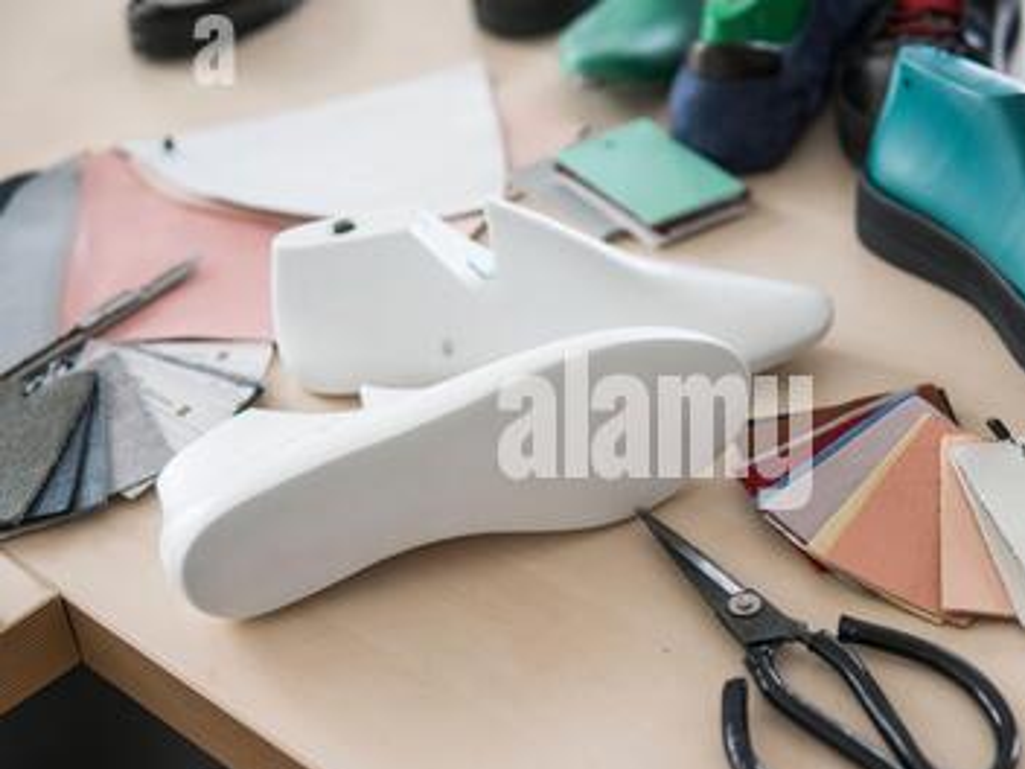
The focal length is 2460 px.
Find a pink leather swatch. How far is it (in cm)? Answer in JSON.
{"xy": [161, 243], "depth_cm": 124.4}
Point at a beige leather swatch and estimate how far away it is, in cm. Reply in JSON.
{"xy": [901, 525], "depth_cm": 103.4}
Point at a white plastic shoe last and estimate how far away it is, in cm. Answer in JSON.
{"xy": [446, 464], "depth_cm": 100.2}
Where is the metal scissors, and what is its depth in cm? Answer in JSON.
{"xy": [828, 729], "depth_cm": 94.7}
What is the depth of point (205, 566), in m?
0.979
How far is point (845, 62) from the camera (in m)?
1.291
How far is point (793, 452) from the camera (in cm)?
107.3
